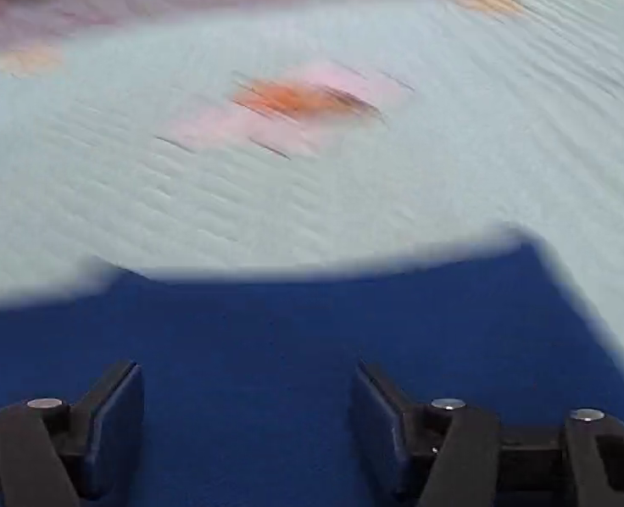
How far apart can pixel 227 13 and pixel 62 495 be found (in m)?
0.839

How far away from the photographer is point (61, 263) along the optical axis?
0.988ft

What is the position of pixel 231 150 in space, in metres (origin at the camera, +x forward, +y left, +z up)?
(0.399, 0.051, 0.066)

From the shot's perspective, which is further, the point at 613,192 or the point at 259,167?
the point at 259,167

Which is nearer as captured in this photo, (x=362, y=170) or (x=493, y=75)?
(x=362, y=170)

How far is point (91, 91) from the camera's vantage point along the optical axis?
564 mm

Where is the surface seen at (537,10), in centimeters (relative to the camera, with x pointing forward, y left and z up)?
(66.1, -26.4, 27.5)

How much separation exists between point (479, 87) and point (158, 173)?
0.241m

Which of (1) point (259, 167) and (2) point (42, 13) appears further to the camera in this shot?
(2) point (42, 13)

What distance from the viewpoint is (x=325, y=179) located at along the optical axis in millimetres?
347

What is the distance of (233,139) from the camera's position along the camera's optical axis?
1.362ft

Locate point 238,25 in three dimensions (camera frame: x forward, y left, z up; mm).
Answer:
(732, 86, 276)

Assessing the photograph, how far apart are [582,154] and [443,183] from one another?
0.088m

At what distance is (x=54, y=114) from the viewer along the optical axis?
1.714 feet

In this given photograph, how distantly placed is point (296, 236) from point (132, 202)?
4.38 inches

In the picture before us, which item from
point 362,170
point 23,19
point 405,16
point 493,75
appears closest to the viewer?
point 362,170

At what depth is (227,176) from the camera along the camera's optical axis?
36.6 cm

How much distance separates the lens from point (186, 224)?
0.321 m

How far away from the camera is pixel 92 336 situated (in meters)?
0.184

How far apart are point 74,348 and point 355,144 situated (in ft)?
0.800

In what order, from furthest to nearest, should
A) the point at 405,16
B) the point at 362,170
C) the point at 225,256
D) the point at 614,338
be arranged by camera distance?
the point at 405,16, the point at 362,170, the point at 225,256, the point at 614,338

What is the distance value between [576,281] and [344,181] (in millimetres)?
144

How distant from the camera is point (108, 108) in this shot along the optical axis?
51.6cm
